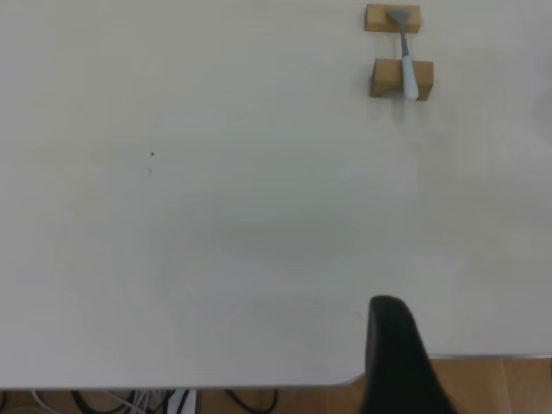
- Using depth, how far is the spot at column 226, row 29 from the spoon at column 407, row 73?
[A] 80 mm [B] 134 mm [C] 223 mm
- C
- distance from camera to the spoon at column 407, row 73?
[A] 545 mm [B] 902 mm [C] 2469 mm [D] 1492 mm
- A
- the depth at the spot at column 48, row 316?
[A] 488 mm [B] 732 mm
- A
- From where this photo was taken, how far away is the spot at column 246, row 31?
[A] 626 mm [B] 137 mm [C] 1341 mm [D] 292 mm
- A
- what's the real distance the spot at column 345, row 129 to the spot at column 17, row 152
[A] 93 mm [B] 48 mm [C] 180 mm [D] 347 mm
- D
- Quick one: depth of the spot at column 345, row 129?
[A] 129 mm [B] 270 mm [C] 62 mm [D] 565 mm
- D
- The spot at column 17, row 152 — depth?
[A] 1017 mm [B] 563 mm
- B
